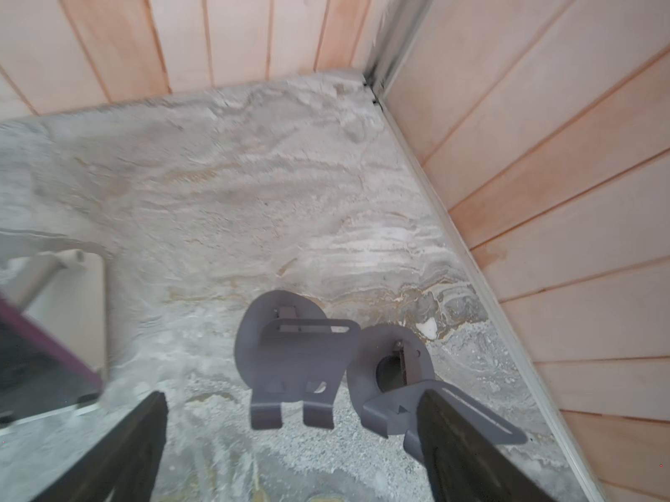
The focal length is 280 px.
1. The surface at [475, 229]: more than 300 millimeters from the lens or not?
yes
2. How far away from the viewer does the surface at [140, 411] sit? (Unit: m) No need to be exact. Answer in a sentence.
In camera coordinates, the surface at [140, 411] has a depth of 0.08 meters.
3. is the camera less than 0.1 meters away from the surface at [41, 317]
no
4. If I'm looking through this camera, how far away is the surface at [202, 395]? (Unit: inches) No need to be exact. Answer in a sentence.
Measured from the camera, the surface at [202, 395] is 8 inches away.
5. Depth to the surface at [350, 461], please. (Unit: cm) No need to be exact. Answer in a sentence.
The surface at [350, 461] has a depth from the camera of 23 centimeters.
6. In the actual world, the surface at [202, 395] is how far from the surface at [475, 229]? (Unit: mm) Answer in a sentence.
A straight line from the surface at [202, 395] to the surface at [475, 229] would be 354 millimeters long.
